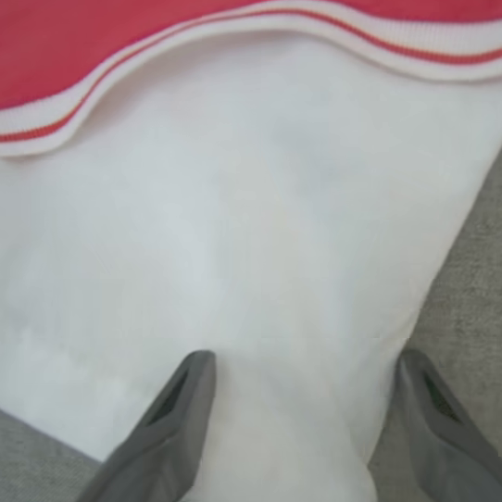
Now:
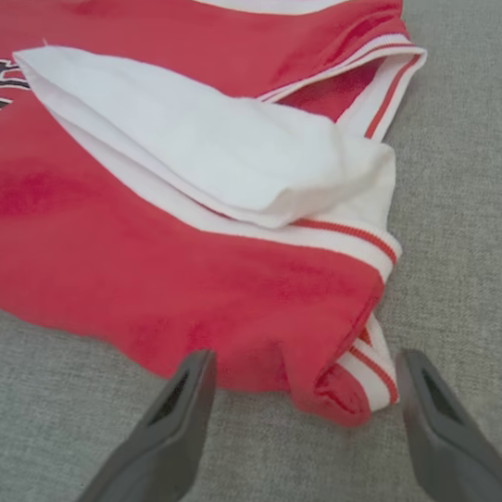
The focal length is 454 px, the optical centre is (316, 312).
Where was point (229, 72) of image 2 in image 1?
out of view
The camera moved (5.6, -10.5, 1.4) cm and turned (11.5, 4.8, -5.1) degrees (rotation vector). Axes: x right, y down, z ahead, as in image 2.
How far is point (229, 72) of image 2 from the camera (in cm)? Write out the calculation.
In image 1: out of view, so can't triangulate
Estimated depth ≈ 19.7 cm
